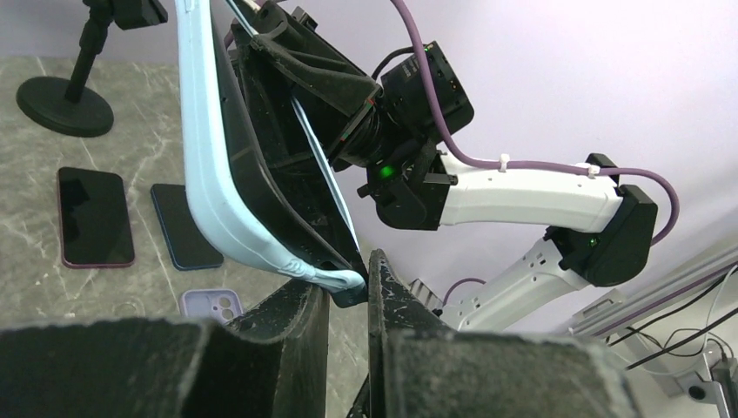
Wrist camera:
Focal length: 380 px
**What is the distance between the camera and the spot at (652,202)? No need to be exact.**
approximately 0.36 meters

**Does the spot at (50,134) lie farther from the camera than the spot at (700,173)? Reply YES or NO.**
NO

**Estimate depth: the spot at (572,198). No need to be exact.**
approximately 0.36 meters

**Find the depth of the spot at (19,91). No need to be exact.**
approximately 0.49 meters

